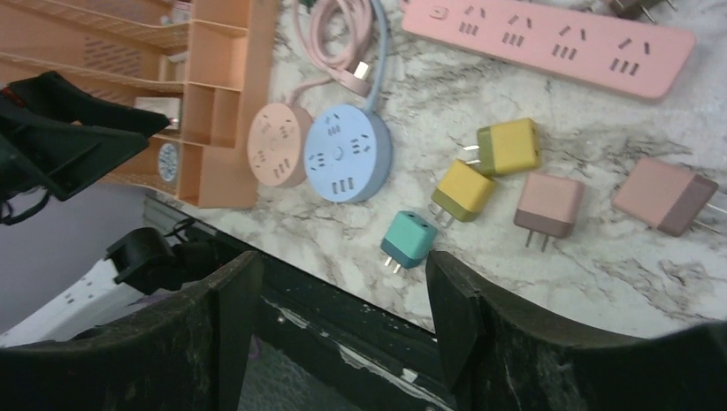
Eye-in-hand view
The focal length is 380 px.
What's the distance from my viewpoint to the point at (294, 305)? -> Around 52 centimeters.
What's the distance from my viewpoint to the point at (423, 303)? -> Around 39 centimeters.
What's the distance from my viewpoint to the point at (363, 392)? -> Around 44 centimeters.
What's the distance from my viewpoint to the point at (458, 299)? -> Around 10 centimeters.
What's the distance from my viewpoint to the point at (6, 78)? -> Around 56 centimeters.
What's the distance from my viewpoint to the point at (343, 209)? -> Around 46 centimeters.
